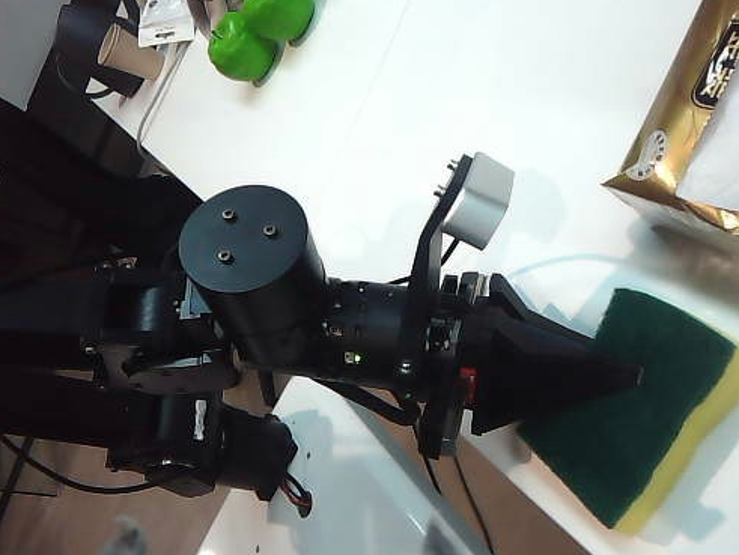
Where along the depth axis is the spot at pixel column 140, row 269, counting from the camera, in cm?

38.2 centimeters.

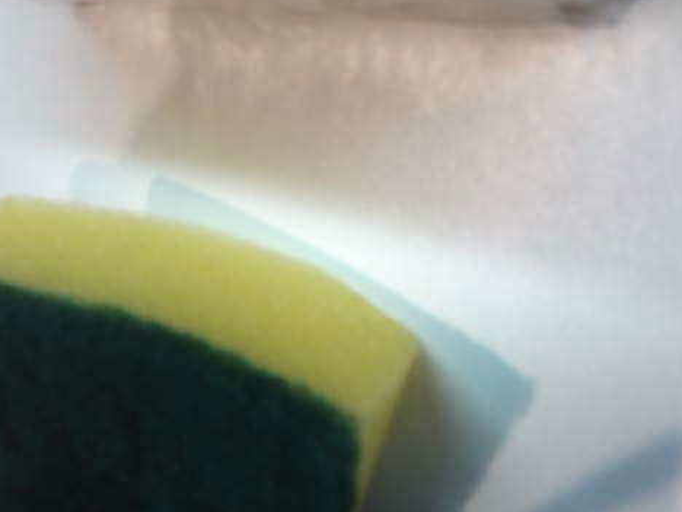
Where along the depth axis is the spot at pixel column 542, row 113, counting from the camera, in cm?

6.5 centimeters.

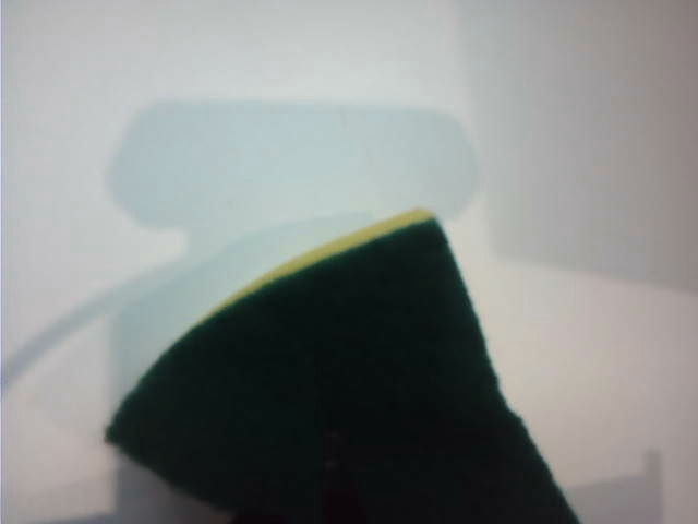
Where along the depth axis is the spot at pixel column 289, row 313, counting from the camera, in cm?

8.6 centimeters.

